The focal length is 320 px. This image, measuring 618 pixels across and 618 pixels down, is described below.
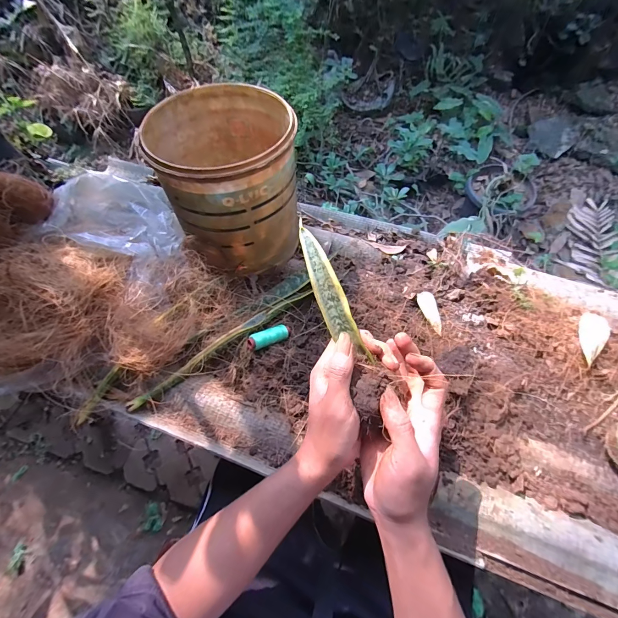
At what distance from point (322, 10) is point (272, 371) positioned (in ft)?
8.819

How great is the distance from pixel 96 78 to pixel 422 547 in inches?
107.70

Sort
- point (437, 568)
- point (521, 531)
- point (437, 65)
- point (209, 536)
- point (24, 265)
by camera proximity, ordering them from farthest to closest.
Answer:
point (437, 65)
point (24, 265)
point (521, 531)
point (209, 536)
point (437, 568)

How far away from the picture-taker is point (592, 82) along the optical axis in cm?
199.5

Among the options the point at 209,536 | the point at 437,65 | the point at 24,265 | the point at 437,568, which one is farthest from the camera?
the point at 437,65

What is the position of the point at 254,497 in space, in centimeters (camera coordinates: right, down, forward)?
(-4.9, 17.1, 29.5)

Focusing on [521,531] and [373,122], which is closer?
[521,531]

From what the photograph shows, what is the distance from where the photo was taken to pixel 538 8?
1873mm

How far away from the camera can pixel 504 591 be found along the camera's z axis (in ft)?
2.787

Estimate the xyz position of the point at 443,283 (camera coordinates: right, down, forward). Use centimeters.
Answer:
(19.5, -3.7, 46.9)

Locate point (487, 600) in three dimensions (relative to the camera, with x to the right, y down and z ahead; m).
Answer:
(0.463, 0.757, 0.842)

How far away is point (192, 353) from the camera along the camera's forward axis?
42.3 centimetres

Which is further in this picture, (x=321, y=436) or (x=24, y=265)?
(x=24, y=265)

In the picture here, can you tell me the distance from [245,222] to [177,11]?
236.8 centimetres

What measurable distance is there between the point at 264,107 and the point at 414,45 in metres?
2.401

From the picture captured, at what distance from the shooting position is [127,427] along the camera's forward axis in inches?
41.44

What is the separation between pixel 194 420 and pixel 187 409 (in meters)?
0.016

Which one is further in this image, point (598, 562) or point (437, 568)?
point (598, 562)

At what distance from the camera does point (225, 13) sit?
212.3 centimetres

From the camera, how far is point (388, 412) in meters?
0.259

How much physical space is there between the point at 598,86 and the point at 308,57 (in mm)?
1793

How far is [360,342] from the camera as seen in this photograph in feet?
0.912

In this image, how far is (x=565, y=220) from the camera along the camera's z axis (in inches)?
69.77
